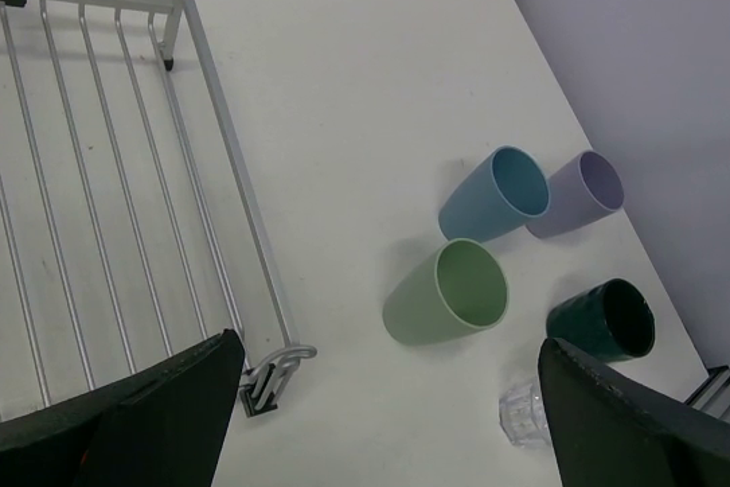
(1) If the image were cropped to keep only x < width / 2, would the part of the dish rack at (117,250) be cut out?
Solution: No
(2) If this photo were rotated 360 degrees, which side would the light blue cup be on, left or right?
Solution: Right
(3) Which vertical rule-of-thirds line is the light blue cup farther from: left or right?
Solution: Left
